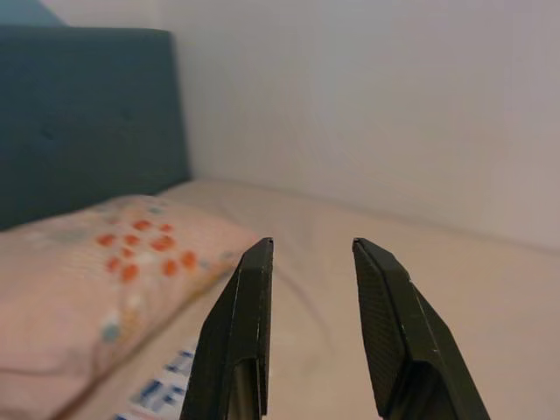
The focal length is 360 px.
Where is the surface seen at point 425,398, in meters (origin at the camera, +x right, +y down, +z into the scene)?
(0.028, 0.038, 0.069)

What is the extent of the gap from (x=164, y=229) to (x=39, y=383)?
30.2cm

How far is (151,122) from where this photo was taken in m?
0.997

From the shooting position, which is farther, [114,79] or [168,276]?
[114,79]

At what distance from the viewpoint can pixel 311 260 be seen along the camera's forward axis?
777 millimetres

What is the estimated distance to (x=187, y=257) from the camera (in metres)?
0.640

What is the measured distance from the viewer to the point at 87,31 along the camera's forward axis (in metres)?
0.822

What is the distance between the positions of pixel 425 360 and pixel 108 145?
96.8 centimetres

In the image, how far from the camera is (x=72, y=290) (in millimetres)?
494

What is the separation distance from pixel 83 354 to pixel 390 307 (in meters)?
0.496

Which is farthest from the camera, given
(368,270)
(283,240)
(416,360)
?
(283,240)

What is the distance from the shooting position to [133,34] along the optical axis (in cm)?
90.6

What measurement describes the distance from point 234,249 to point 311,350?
0.264 meters

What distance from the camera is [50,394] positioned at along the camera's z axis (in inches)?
16.86

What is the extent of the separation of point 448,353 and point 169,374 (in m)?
0.535

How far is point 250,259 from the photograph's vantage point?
0.093 meters

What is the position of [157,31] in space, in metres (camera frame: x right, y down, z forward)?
(-0.339, -0.474, 0.968)

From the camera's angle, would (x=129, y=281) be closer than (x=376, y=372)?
No

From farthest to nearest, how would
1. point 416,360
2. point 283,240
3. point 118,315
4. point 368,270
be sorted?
point 283,240 → point 118,315 → point 368,270 → point 416,360

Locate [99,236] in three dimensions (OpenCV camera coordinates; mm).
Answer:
(-307, 53, 598)

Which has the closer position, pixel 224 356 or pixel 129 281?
pixel 224 356

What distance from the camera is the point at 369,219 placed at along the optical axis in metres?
0.923

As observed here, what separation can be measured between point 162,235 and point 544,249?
0.817 meters
